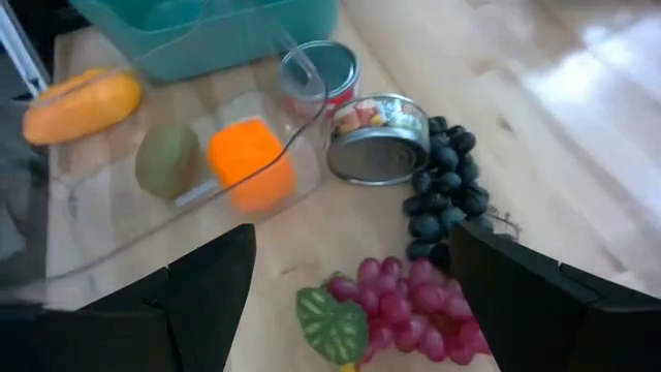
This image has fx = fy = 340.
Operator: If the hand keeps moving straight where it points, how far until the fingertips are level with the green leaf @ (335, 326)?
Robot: Something like 7.0 centimeters.
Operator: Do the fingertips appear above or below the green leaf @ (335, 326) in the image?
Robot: The fingertips appear above the green leaf @ (335, 326) in the image.
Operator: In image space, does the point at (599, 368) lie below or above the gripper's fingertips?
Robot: In the picture, the point at (599, 368) is below the gripper's fingertips.
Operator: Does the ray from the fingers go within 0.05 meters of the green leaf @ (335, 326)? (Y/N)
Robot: N
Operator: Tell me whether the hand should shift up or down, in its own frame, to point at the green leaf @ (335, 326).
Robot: Move the gripper down.
